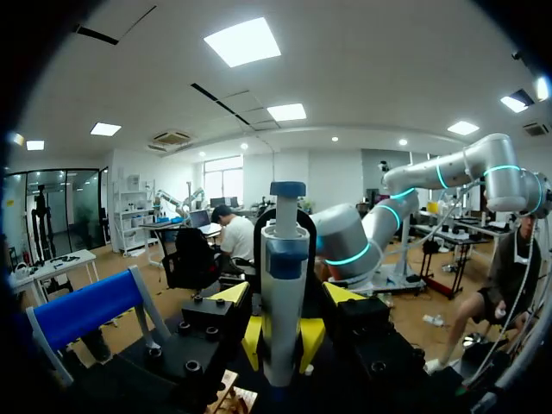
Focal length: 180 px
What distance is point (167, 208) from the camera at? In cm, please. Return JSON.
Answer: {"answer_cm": 360.0}
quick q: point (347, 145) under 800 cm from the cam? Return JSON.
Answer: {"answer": true}
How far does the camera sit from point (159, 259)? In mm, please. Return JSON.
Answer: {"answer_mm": 2960}
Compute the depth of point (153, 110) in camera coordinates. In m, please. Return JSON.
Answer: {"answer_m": 1.959}
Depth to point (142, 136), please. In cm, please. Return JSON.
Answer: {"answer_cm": 277.6}
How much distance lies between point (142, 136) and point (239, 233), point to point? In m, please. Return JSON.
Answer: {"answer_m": 3.356}
